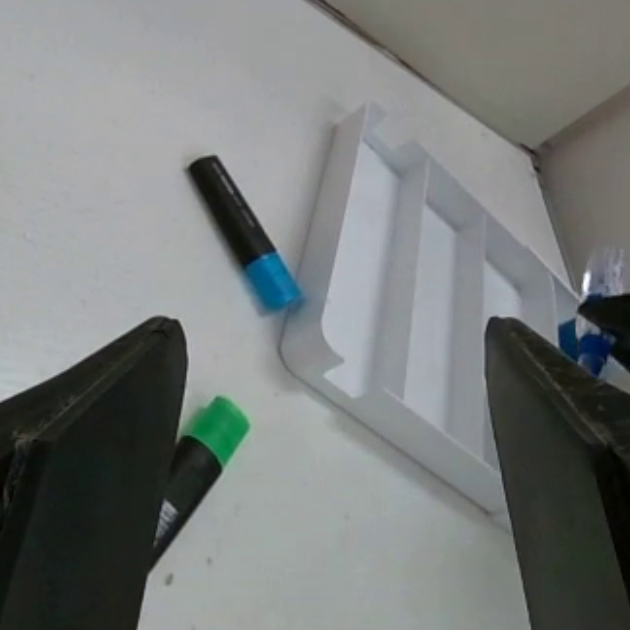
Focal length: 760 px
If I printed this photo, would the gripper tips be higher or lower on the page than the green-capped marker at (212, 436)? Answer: higher
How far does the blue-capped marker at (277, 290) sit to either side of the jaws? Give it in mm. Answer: 46mm to the left
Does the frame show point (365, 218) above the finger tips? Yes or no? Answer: yes
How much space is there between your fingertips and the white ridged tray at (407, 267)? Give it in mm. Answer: 431mm
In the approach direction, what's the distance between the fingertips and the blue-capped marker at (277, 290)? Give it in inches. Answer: 7.5in
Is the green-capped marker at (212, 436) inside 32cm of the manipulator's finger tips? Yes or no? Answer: yes
